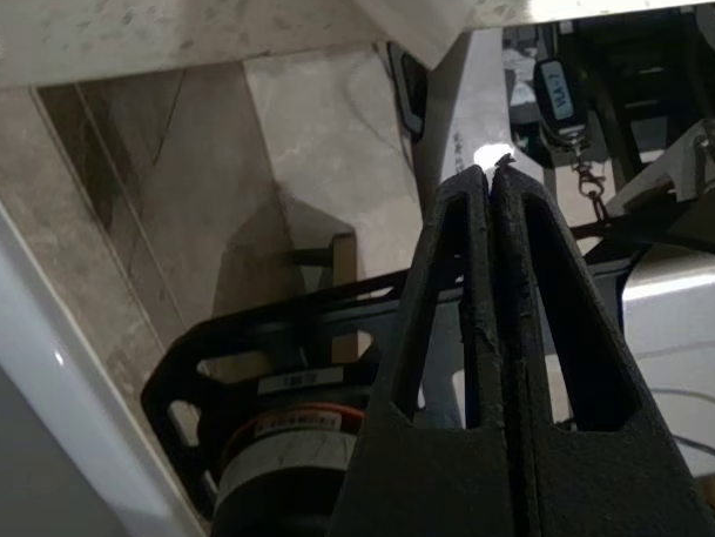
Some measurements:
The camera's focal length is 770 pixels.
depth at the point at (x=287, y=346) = 367 mm
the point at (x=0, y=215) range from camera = 594 mm
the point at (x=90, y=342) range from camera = 700 mm
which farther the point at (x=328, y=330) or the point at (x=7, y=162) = the point at (x=7, y=162)
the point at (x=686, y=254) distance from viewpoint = 338 mm
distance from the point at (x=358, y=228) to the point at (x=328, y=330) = 1048 mm
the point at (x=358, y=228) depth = 1404 mm
